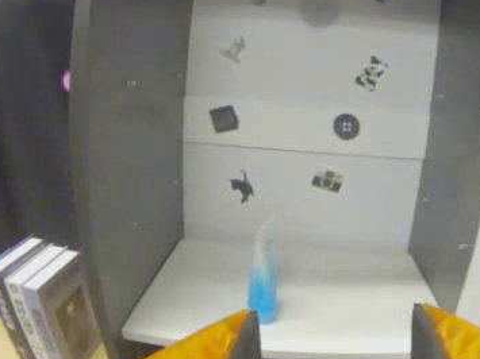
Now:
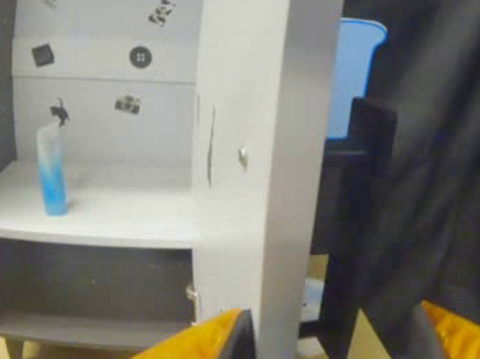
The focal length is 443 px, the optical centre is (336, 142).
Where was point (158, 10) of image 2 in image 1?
[368, 70]
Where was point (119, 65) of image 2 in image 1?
[319, 135]
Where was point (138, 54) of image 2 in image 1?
[343, 123]
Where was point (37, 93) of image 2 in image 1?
[214, 163]
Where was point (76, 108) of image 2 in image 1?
[263, 183]
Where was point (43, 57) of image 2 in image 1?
[225, 121]
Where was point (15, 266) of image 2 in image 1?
hidden
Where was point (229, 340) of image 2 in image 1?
on the gripper
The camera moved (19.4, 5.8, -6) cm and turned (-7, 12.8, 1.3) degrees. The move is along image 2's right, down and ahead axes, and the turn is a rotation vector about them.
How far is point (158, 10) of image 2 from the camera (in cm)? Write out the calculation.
In image 1: (368, 70)
Lens distortion: too large to triangulate
Estimated depth ≈ 64.8 cm
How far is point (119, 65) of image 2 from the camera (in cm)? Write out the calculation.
In image 1: (319, 135)
Lens distortion: too large to triangulate
Estimated depth ≈ 64.9 cm
